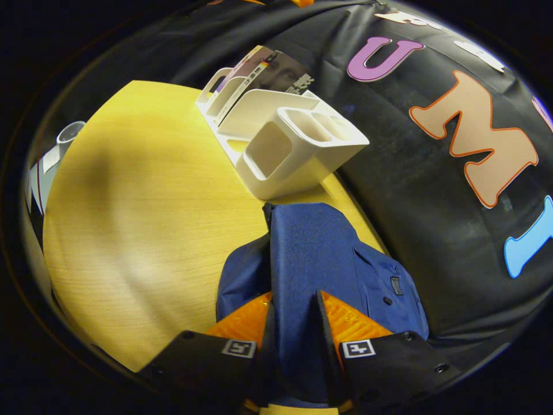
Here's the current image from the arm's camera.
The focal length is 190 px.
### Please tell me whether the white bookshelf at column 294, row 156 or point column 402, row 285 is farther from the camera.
point column 402, row 285

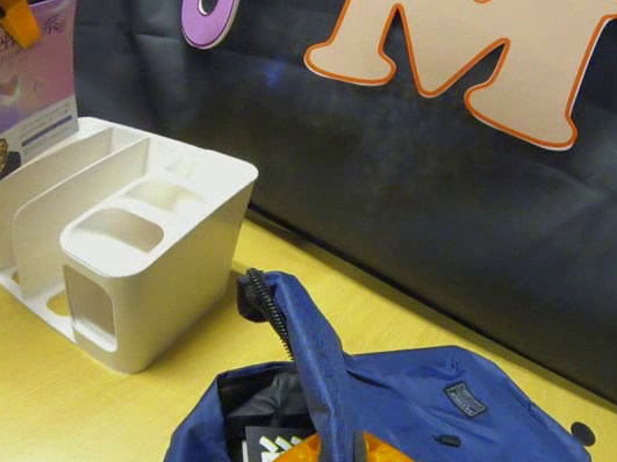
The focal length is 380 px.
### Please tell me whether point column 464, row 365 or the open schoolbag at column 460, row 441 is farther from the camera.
point column 464, row 365

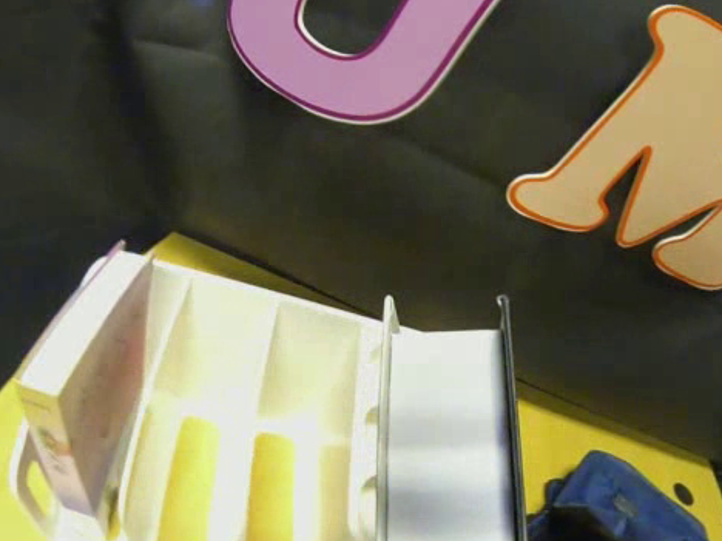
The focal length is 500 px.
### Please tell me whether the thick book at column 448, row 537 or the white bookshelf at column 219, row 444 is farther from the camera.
the white bookshelf

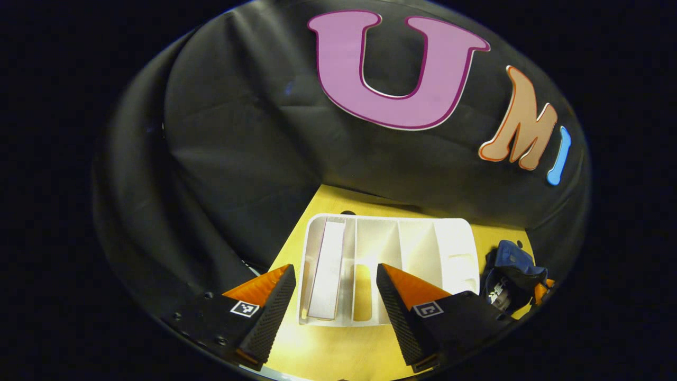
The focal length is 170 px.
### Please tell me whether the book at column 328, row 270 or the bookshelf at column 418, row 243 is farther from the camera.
the bookshelf

